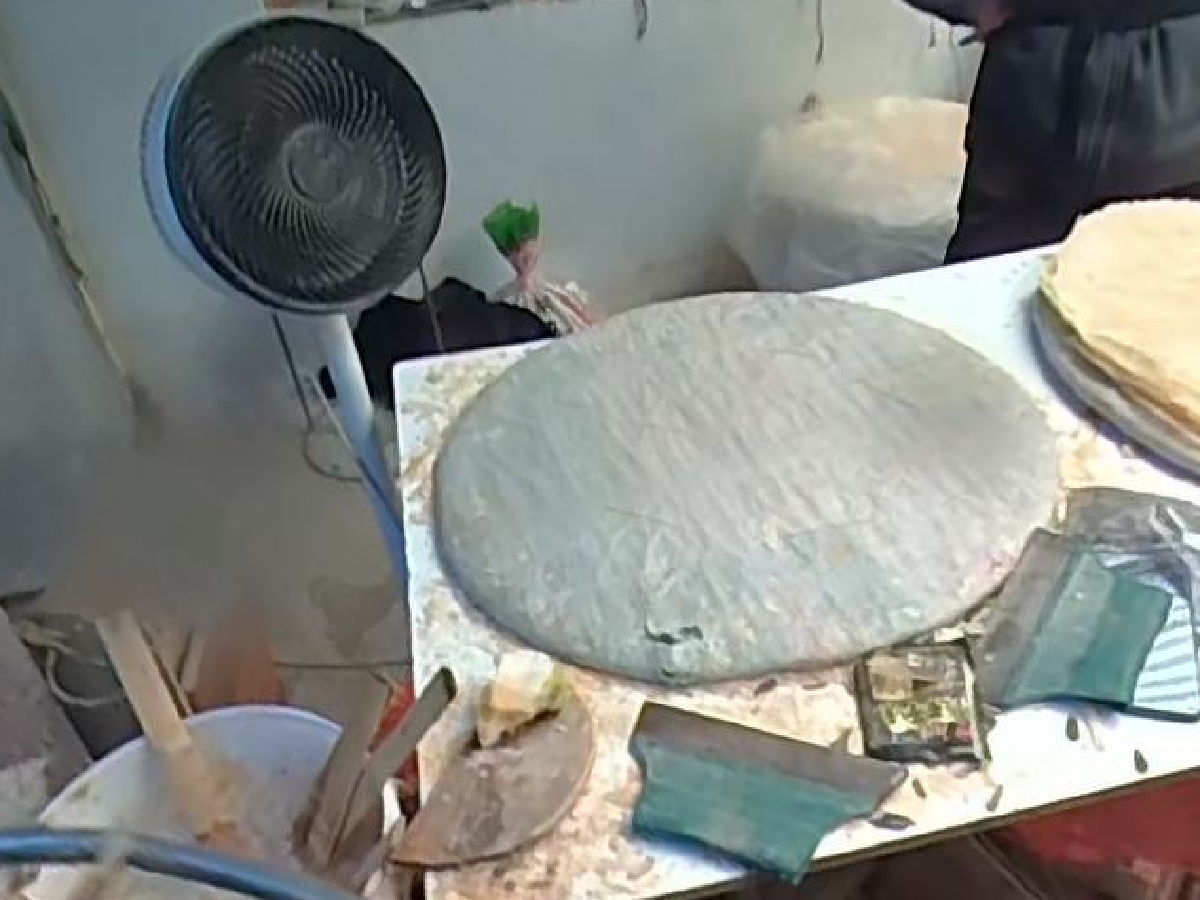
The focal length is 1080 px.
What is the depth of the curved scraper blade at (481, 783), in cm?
82.0
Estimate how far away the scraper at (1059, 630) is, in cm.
88.4
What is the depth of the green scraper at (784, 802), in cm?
79.8
